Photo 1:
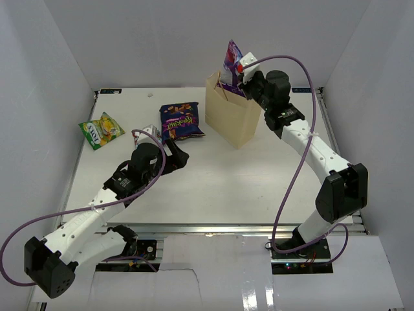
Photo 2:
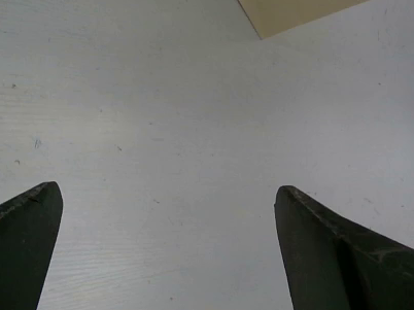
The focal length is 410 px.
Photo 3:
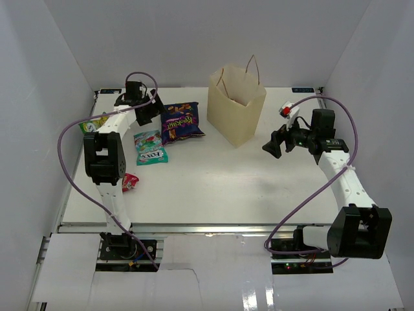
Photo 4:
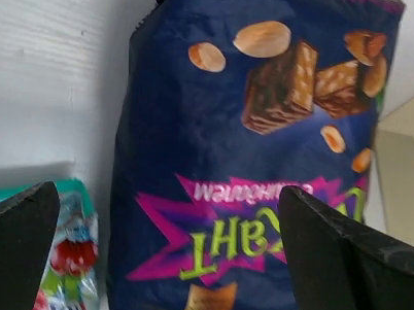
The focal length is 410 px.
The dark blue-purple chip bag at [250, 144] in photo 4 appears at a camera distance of 19cm.
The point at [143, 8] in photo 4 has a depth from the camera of 21cm.
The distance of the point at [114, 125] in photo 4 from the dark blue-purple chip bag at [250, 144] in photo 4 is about 8cm.
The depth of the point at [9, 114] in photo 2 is 28cm.
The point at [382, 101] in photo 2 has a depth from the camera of 57cm.
